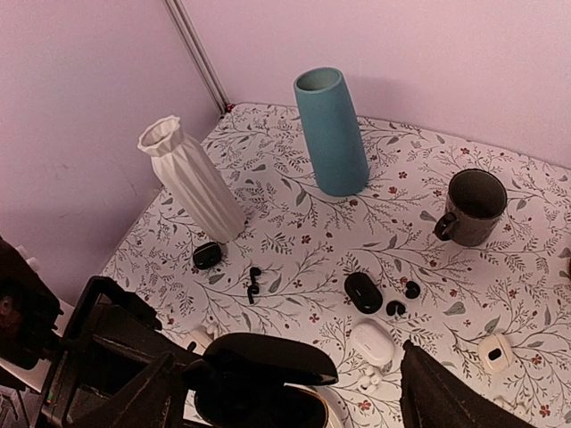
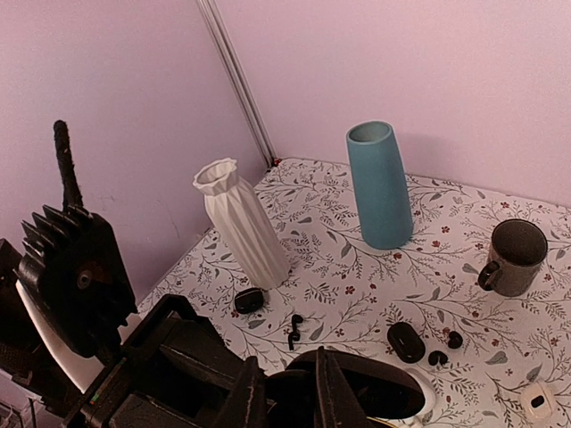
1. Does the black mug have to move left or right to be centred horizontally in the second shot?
Left.
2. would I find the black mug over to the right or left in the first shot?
Right.
